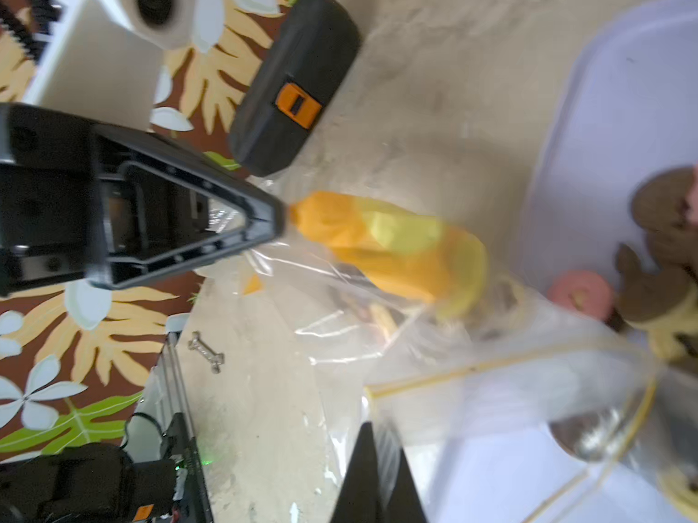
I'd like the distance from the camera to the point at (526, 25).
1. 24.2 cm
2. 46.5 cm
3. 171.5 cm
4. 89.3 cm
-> 1
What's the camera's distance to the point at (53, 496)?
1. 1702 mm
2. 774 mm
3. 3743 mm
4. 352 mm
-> 4
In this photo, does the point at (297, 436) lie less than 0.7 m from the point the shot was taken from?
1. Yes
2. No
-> 1
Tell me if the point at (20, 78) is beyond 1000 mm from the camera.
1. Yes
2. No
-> 2
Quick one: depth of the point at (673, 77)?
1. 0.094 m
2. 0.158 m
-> 2
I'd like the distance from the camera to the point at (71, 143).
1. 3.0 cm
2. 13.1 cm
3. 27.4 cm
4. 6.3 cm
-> 2
